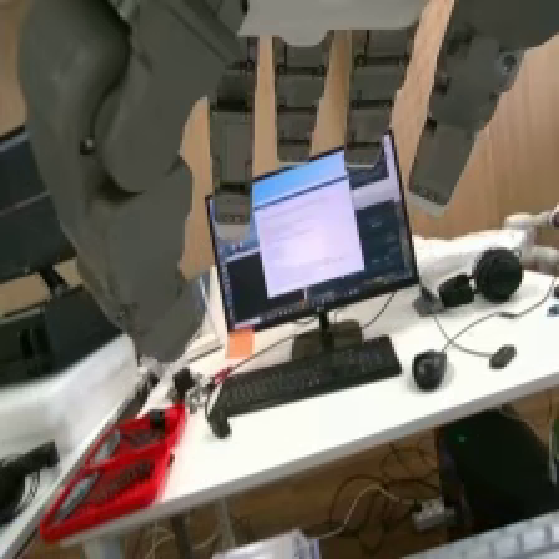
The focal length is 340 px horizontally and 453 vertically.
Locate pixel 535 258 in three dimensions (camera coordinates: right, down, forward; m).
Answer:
(1.747, -0.106, 2.349)

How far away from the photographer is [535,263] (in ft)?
7.735

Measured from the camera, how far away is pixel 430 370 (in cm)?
65.9

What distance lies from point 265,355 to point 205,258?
1.763 meters

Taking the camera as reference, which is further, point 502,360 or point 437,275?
point 437,275

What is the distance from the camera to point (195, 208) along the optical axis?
2.649 metres

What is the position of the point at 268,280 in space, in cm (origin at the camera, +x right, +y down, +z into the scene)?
(-4.2, 0.5, 97.1)

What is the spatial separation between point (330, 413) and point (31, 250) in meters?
0.987

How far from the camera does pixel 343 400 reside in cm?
71.1

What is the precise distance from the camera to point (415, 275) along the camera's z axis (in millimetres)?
912

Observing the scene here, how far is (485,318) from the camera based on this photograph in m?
0.833

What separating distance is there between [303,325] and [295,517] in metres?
0.778

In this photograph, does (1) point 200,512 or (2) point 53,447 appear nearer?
(2) point 53,447

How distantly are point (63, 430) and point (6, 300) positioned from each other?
2024 mm

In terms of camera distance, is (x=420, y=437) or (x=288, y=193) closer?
(x=288, y=193)

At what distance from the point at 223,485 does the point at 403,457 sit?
1316mm

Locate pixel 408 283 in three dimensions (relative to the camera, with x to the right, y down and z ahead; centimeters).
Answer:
(33.4, 1.0, 91.5)

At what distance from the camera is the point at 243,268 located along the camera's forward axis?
982 millimetres

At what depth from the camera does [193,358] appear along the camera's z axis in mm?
1235

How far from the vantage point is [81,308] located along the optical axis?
1.030 meters

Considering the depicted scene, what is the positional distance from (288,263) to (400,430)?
0.475 metres

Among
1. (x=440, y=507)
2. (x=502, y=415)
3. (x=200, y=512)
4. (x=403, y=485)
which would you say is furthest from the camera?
(x=200, y=512)

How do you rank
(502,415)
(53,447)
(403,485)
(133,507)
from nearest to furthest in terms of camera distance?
(133,507) < (53,447) < (502,415) < (403,485)
